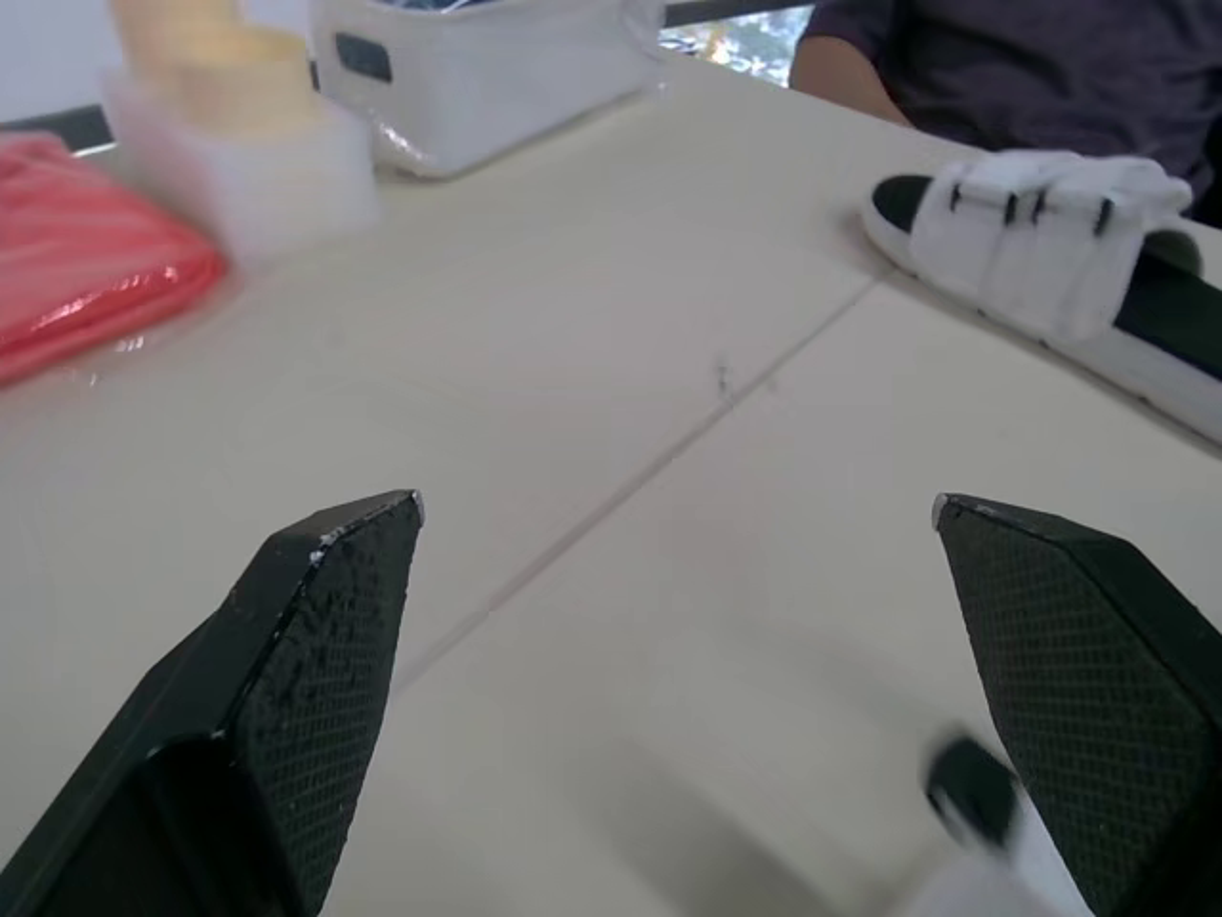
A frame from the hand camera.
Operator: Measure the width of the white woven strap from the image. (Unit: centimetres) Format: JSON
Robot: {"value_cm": 9.7}
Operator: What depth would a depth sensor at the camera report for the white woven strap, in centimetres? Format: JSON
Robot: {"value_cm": 34.6}
